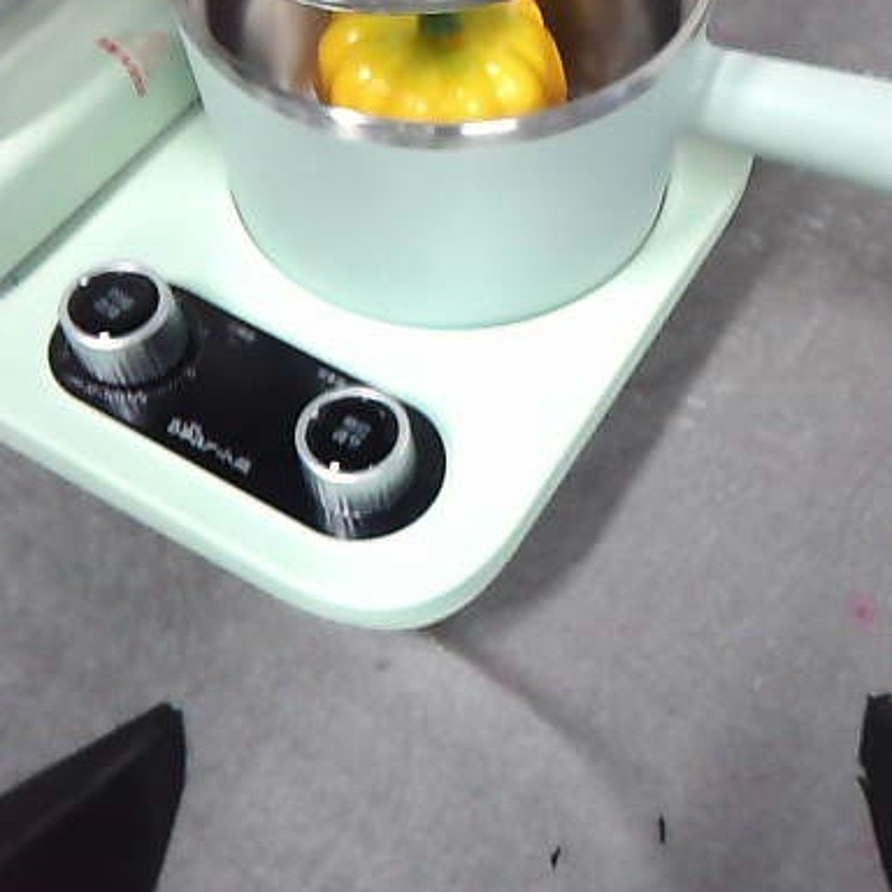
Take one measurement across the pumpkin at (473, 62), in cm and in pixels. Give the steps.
True size ~ 7.7 cm
Opposite edges: (320, 76), (558, 55)
Size in pixels = sqrt((558 - 320)**2 + (76 - 55)**2) = 239 px
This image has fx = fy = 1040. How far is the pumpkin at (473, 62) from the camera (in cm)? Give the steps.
Distance = focal length * true size / size in pixels = 1040 * 7.7 / 239 = 33.5 cm
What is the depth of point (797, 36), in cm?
49.6
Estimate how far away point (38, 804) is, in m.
0.10
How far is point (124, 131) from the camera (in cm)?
35.6
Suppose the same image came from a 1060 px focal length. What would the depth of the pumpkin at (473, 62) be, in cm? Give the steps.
Distance = focal length * true size / size in pixels = 1060 * 7.7 / 239 = 34.2 cm
